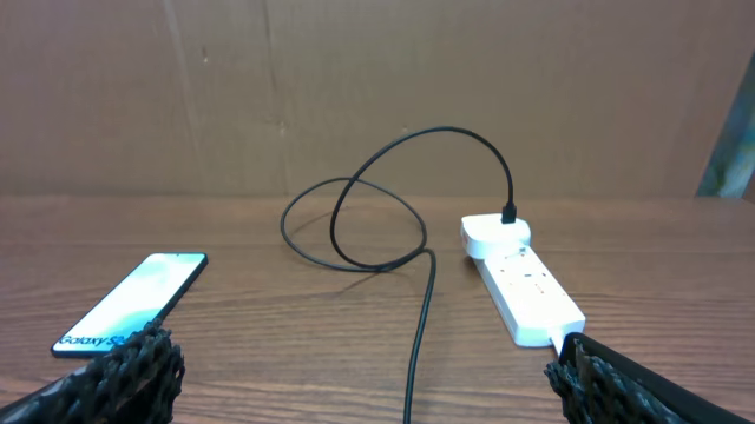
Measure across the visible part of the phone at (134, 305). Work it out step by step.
Physical size ~ 15.5 cm
Edges: (80, 357), (191, 253)
Size in pixels = sqrt((191 - 80)**2 + (357 - 253)**2) = 152 px
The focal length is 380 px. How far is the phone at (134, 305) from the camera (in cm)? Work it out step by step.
Distance from the camera = focal length * physical size / size in pixels = 380 * 15.5 / 152 = 38.8 cm
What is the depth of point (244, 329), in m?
0.361
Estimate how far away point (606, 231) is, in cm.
50.8
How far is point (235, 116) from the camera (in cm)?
59.2
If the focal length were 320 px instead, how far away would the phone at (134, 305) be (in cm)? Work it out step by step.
Distance from the camera = focal length * physical size / size in pixels = 320 * 15.5 / 152 = 32.6 cm
